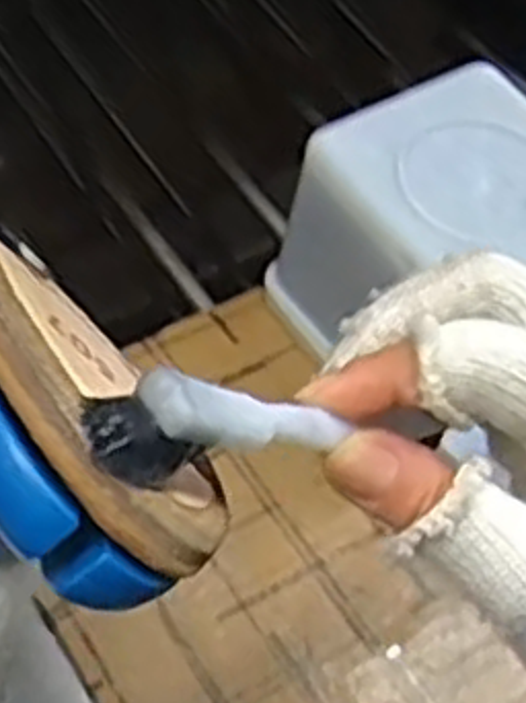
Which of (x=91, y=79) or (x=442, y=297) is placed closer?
(x=442, y=297)

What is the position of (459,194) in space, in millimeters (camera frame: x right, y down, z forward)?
(75, -60, 477)

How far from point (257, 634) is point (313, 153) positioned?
7.49 inches

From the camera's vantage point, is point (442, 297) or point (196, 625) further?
point (196, 625)

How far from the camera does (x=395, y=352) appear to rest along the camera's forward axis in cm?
28.4

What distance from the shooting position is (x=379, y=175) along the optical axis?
47.2cm

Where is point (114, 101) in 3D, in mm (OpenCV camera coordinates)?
(-130, -217, 1054)

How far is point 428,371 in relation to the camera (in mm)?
276

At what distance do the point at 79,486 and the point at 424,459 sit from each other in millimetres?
95

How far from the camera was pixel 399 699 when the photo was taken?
1.525 ft

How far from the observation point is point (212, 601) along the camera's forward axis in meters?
0.474

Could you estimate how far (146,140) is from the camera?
103.7 cm

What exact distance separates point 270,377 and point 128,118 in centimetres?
55.9

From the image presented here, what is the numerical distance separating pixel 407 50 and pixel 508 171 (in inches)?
13.82

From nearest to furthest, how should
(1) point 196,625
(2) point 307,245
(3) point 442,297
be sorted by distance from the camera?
(3) point 442,297, (1) point 196,625, (2) point 307,245

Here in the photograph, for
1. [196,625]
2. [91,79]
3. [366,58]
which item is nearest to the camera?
[196,625]

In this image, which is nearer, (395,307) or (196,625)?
(395,307)

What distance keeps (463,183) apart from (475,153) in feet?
0.059

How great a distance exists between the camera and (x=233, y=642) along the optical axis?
18.38 inches

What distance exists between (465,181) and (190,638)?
0.207 metres

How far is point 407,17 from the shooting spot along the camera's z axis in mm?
809

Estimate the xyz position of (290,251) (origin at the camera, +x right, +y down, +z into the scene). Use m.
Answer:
(0.012, -0.043, 0.531)

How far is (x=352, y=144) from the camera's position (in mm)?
477
